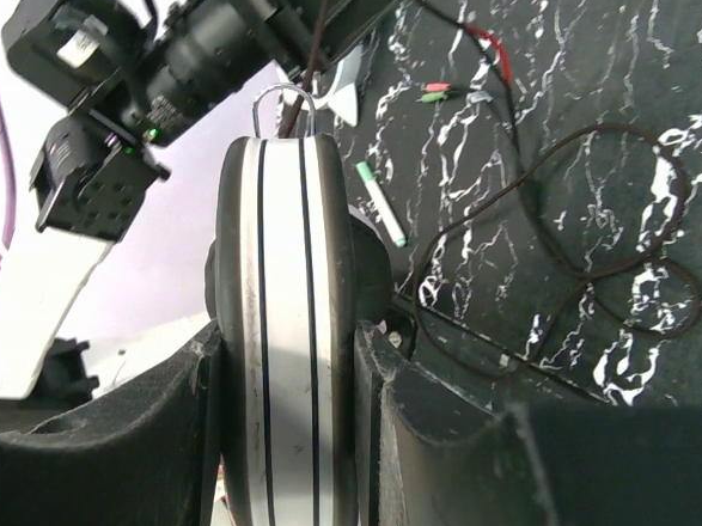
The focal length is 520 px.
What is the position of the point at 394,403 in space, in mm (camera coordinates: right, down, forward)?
(7, 22, 83)

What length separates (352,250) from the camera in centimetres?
13.6

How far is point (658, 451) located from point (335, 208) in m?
0.112

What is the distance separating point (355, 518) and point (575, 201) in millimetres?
376

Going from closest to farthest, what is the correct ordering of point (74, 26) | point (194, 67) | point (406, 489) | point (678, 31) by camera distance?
point (406, 489) < point (74, 26) < point (194, 67) < point (678, 31)

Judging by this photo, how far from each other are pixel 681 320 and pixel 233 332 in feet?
1.225

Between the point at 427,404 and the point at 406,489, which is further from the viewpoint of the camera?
the point at 427,404

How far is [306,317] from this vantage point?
129 millimetres

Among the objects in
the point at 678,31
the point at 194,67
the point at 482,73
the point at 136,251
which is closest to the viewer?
the point at 194,67

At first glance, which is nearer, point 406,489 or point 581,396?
point 406,489

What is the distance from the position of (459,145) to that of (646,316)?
236mm

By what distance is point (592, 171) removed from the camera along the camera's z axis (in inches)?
17.00

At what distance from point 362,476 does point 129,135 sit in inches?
11.83

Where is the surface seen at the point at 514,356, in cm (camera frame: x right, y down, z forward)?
(15.5, 9.0, 50.2)

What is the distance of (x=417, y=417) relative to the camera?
77 millimetres

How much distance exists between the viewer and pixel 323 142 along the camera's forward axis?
0.496 feet

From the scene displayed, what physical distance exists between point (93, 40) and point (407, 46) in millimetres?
386

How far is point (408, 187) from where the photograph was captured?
59.8cm

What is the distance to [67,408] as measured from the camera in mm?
444

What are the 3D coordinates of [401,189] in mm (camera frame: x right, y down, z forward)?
(57, -85, 607)

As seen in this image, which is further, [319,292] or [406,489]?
[319,292]

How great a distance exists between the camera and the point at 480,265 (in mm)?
526

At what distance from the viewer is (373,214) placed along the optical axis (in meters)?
0.647
